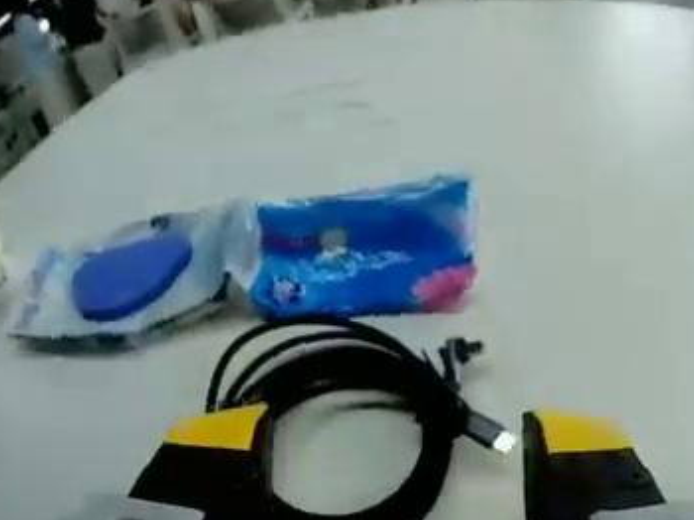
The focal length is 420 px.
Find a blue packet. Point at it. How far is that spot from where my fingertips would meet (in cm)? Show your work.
Where the fingertips would meet: at (424, 385), depth: about 12.8 cm
Blue packet: at (389, 249), depth: about 24.3 cm
Forward = object depth - fingertip depth = 24.3 - 12.8 = 11.5 cm
Right of the fingertips: about -1.1 cm
Down from the fingertips: about -3.5 cm
Straight-line distance = sqrt(forward^2 + right^2 + down^2) = sqrt(11.5^2 + (-1.1)^2 + (-3.5)^2) = 12.1 cm
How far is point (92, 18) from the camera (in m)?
2.354
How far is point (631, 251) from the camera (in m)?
0.226
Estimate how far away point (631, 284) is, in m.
0.206
